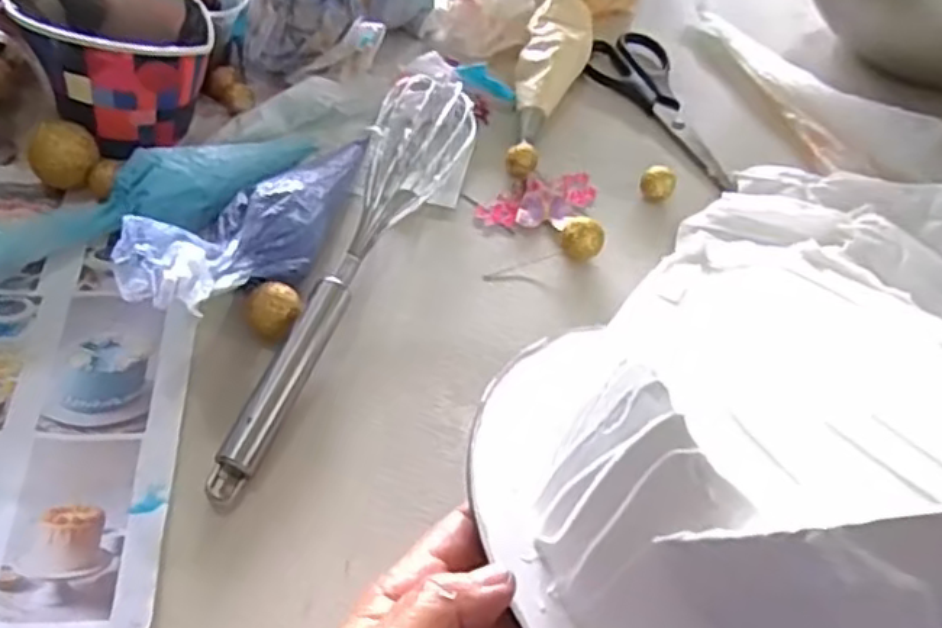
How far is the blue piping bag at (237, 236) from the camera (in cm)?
40.5
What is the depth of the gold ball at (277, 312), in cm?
39.7
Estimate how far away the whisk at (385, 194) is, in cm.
41.1
